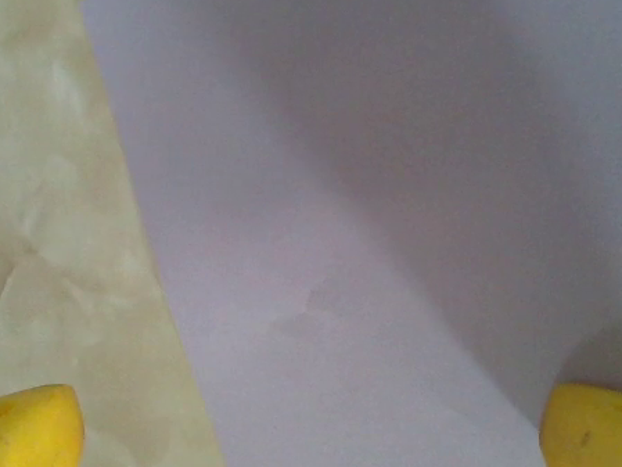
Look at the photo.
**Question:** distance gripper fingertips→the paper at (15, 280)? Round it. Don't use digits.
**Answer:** Twelve centimetres

